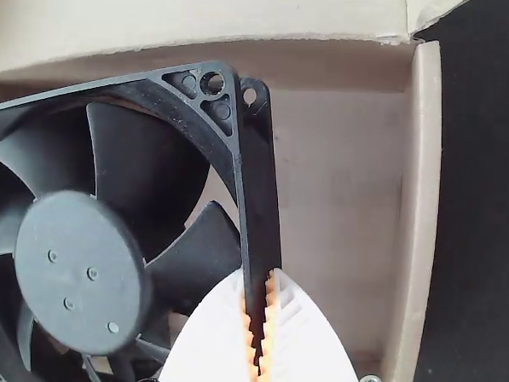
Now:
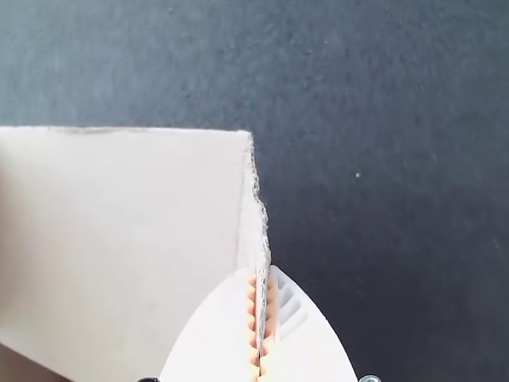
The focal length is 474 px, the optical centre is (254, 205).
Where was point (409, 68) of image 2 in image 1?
out of view
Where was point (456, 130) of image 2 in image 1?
out of view
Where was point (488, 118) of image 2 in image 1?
out of view
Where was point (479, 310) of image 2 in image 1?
out of view
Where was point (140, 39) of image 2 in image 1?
out of view
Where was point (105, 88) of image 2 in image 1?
out of view
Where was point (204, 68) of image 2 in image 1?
out of view
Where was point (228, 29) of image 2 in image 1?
out of view
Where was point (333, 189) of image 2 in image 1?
out of view
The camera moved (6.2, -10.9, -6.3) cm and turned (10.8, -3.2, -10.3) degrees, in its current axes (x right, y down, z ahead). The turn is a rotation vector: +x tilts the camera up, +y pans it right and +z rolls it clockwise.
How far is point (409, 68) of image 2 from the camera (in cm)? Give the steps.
Match in image 1: out of view, so can't triangulate
Depth ~ 26.4 cm
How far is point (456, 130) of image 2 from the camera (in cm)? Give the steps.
Match in image 1: out of view, so can't triangulate
Depth ~ 24.9 cm
